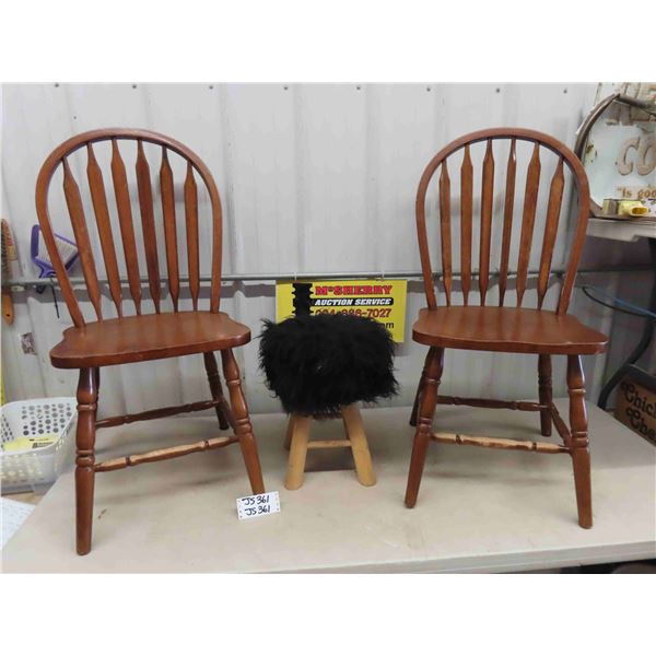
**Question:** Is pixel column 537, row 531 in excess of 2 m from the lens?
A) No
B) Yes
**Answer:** A

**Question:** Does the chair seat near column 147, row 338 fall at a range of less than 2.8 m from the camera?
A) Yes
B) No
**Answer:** A

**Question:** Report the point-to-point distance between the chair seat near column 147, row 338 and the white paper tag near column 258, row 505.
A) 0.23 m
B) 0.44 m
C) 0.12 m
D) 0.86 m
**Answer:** B

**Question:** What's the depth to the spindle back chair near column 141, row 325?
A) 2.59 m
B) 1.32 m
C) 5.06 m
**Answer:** B

